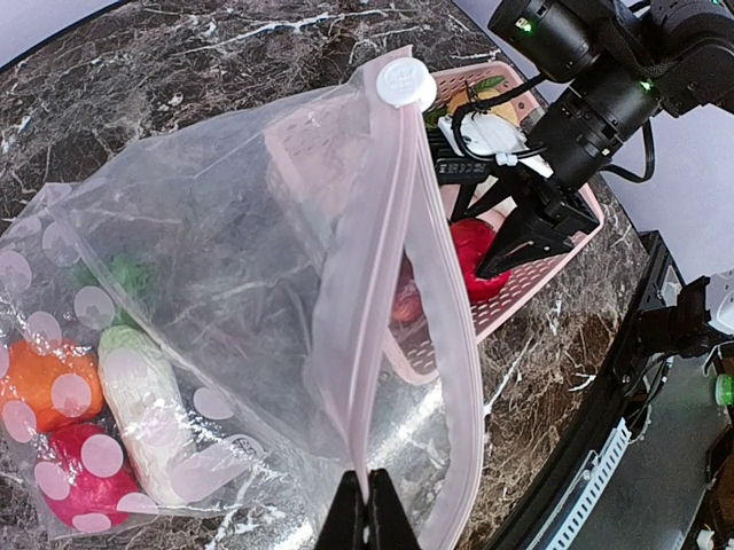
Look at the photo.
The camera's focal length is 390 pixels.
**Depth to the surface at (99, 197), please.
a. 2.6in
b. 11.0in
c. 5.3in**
b.

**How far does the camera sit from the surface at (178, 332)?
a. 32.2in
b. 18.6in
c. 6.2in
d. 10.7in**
d.

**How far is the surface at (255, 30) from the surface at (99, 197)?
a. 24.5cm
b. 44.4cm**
a.

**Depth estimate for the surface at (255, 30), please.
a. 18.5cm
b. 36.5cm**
b.

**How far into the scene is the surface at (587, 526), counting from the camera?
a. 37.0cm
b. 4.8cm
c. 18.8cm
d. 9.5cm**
a.

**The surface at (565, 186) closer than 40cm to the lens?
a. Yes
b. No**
a.

